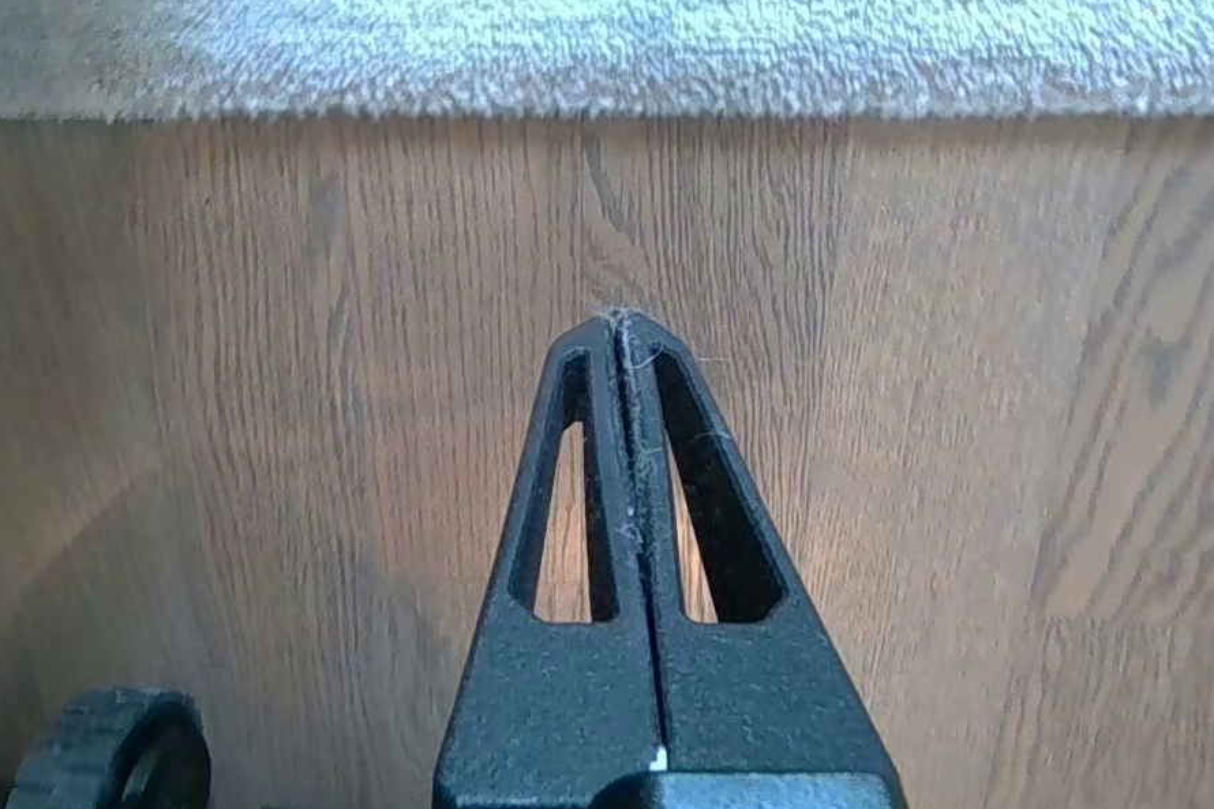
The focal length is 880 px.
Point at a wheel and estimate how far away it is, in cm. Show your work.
Position in the image: (107, 760)
Edge pixels: (19, 767), (210, 767)
Span in the image = 210 − 19 = 191 px
Actual span ≈ 10.9 cm
Distance = focal length × actual span / span in the image = 880 × 10.9 / 191 = 50.2 cm
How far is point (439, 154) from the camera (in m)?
0.424
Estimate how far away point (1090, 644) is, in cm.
47.3
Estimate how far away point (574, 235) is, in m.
0.429
